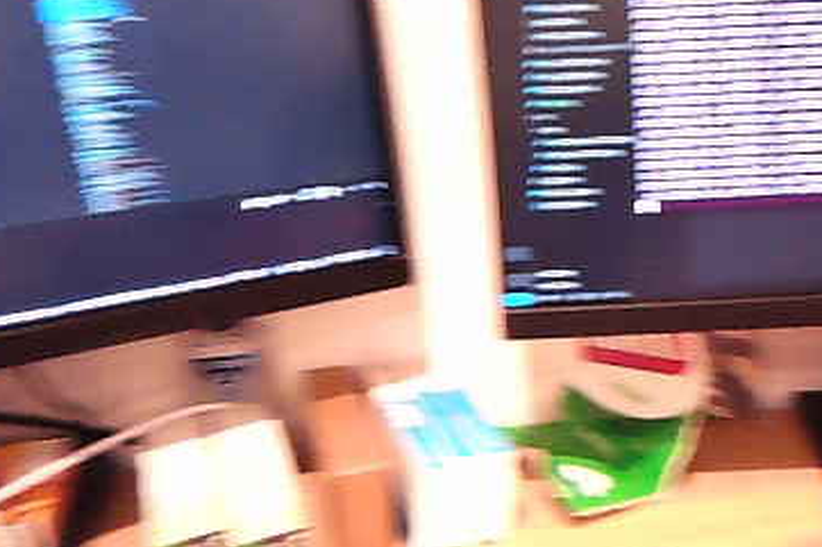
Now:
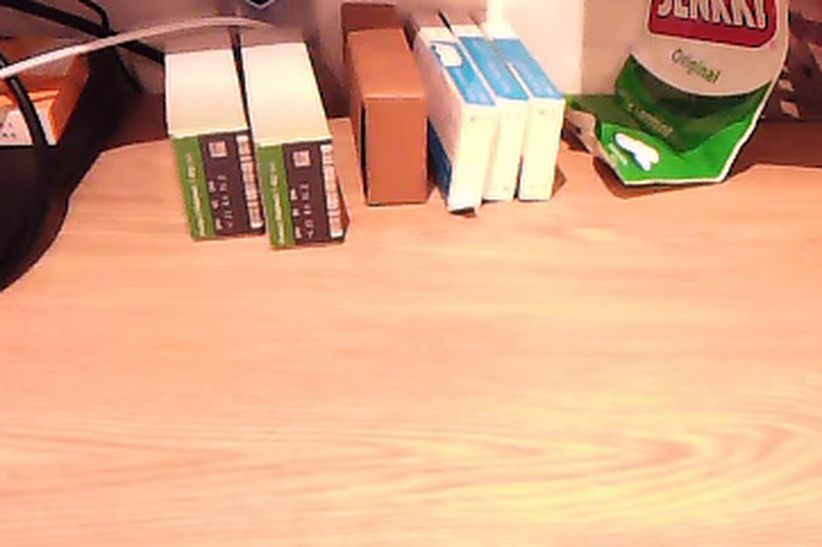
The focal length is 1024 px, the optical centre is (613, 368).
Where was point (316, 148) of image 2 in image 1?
[292, 537]
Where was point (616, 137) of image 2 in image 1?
[562, 469]
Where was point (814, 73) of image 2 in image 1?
[735, 378]
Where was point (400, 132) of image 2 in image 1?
[366, 501]
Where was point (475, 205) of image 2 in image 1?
out of view
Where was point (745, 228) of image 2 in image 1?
[691, 546]
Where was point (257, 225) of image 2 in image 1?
out of view
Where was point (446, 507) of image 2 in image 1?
out of view
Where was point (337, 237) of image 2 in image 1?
out of view
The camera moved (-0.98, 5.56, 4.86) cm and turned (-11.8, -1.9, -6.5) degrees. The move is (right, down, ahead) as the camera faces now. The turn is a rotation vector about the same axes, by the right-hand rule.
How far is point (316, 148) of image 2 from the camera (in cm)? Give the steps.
Match in image 1: (292, 537)
Lens distortion: small
Corrected for the turn = (292, 537) rotated by (11.8, 1.9, 6.5) degrees = (327, 290)
Disparity in y = 290 − 148 = 142 px
Pixels from centre = 290 − 368 = -78 px
Depth = (focal length × move down − pixels from centre × move ahead) ÷ disparity = (1024 × 5.56 − (-78) × 4.86) ÷ 142 = (5693.44 − (-379.08)) ÷ 142 = 6072.52 ÷ 142 = 42.8 cm
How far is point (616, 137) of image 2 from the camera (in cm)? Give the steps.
Match in image 1: (562, 469)
Lens distortion: small
Corrected for the turn = (562, 469) rotated by (11.8, 1.9, 6.5) degrees = (597, 253)
Disparity in y = 253 − 137 = 116 px
Pixels from centre = 253 − 368 = -115 px
Depth = (focal length × move down − pixels from centre × move ahead) ÷ disparity = (1024 × 5.56 − (-115) × 4.86) ÷ 116 = (5693.44 − (-558.9)) ÷ 116 = 6252.34 ÷ 116 = 53.9 cm
